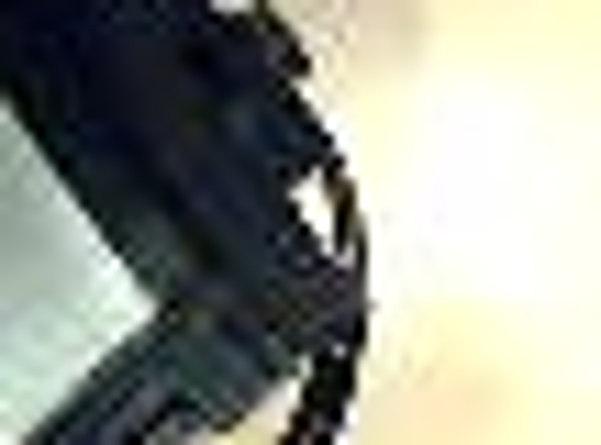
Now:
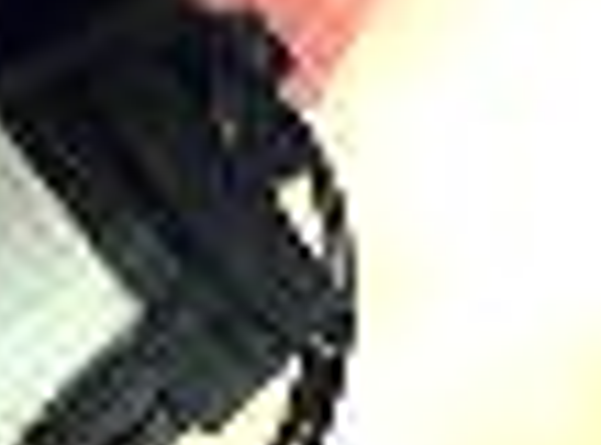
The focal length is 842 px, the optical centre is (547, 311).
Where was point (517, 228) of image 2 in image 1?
out of view
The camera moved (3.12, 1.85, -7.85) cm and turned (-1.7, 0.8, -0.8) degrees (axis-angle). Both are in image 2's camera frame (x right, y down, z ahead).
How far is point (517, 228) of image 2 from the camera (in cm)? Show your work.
Match in image 1: out of view, so can't triangulate
Estimated depth ≈ 20.6 cm
